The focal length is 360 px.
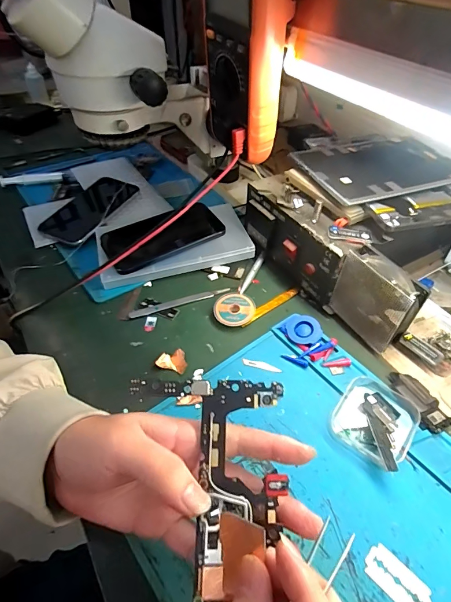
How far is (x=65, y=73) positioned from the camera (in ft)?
1.23

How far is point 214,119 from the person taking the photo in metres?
0.40

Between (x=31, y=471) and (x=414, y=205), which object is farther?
(x=414, y=205)

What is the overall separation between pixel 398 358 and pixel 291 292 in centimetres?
13.8

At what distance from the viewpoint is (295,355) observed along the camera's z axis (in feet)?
1.21

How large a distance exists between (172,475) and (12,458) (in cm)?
11.9

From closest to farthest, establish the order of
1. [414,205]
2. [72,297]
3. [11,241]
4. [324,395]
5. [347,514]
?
1. [347,514]
2. [324,395]
3. [414,205]
4. [72,297]
5. [11,241]

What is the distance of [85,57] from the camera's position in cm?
35.4

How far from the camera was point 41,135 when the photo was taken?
715 mm

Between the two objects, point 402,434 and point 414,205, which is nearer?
point 402,434

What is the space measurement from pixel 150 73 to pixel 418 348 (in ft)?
1.30

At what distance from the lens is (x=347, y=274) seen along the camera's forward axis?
0.37 m

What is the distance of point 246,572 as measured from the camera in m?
0.18

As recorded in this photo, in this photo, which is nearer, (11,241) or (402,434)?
(402,434)

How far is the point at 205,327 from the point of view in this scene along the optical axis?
39.7cm

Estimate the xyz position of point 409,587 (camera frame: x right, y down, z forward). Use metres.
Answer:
(0.124, 0.191, 0.241)

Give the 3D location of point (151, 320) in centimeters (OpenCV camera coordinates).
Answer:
(-7.9, 2.1, 40.3)

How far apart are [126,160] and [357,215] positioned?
419 millimetres

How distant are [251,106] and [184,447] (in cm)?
29.5

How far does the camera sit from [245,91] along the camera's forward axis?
1.075 feet

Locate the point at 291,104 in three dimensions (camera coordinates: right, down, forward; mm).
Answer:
(138, -405, 720)

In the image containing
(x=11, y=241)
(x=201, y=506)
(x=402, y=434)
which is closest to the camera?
(x=201, y=506)

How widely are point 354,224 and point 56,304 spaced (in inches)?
13.42
